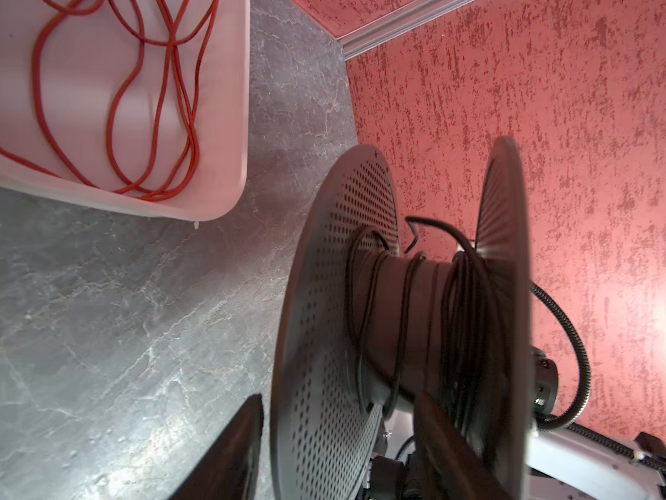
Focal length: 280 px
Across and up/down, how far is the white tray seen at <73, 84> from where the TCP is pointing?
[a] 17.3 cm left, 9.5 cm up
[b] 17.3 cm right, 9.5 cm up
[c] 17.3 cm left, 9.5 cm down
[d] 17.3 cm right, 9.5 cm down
[a]
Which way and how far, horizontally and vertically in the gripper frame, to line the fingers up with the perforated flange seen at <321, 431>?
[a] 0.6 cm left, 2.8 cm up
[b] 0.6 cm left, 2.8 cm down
[b]
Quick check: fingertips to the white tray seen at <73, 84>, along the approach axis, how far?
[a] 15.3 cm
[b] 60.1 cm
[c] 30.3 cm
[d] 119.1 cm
[a]
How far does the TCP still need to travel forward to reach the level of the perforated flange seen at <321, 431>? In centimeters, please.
1.1 cm
